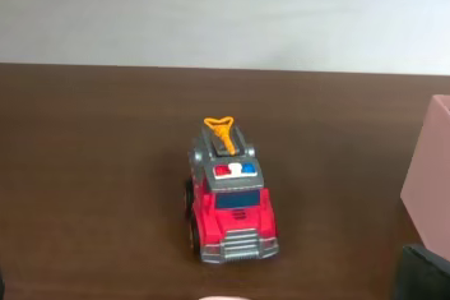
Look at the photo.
> What's the physical length of the red fire truck seen at <228, 206>?
(A) 11.2 cm
(B) 24.0 cm
(A) 11.2 cm
> From where this photo was taken, how far away is the red fire truck seen at <228, 206>?
(A) 121.7 cm
(B) 29.7 cm
(C) 14.7 cm
(D) 60.1 cm
(B) 29.7 cm
